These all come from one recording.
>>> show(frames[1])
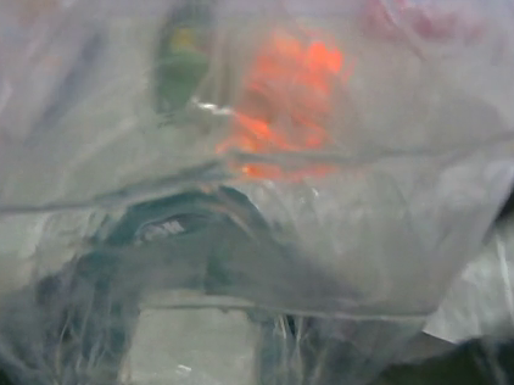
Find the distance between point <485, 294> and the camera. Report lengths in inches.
19.4 in

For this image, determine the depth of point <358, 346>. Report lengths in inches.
2.7 in

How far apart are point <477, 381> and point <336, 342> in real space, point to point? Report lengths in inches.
1.4 in

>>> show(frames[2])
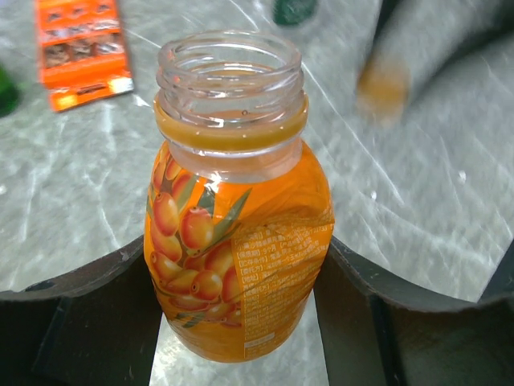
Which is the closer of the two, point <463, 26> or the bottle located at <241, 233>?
the bottle located at <241, 233>

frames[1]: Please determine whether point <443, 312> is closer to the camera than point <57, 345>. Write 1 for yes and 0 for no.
0

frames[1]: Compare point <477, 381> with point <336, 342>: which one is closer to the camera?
point <477, 381>

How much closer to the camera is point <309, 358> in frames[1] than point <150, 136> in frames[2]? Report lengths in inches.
11.2 in

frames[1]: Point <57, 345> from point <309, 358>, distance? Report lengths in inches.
1.6 in

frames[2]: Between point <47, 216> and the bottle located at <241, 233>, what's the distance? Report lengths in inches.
12.5 in

